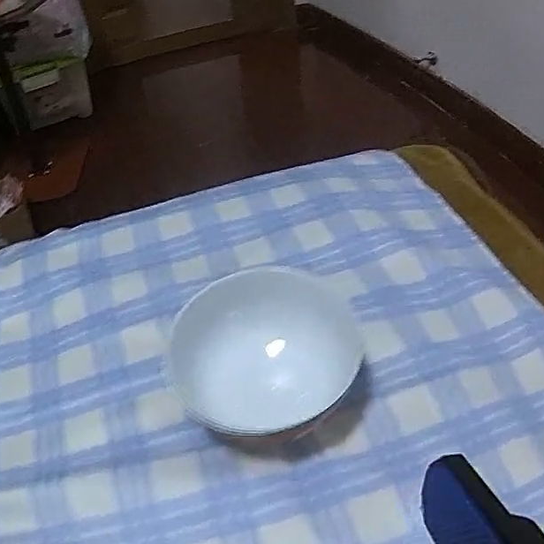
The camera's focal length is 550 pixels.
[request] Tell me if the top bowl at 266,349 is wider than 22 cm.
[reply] no
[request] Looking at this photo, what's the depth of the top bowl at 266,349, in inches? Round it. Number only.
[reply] 13
